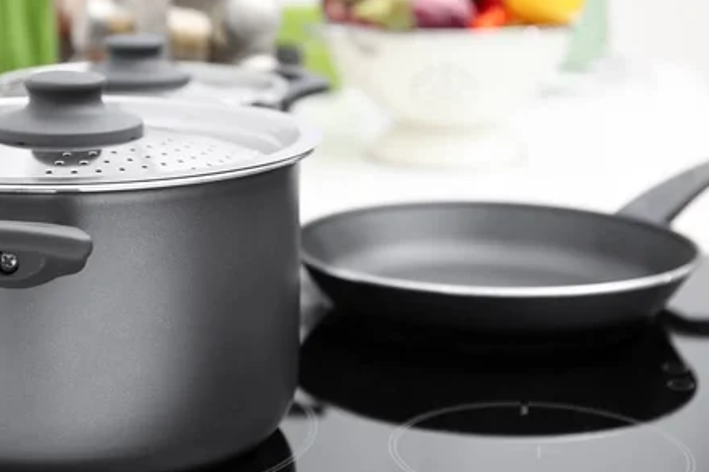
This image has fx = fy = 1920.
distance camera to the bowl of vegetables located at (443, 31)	1.8 m
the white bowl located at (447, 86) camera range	1.8 m
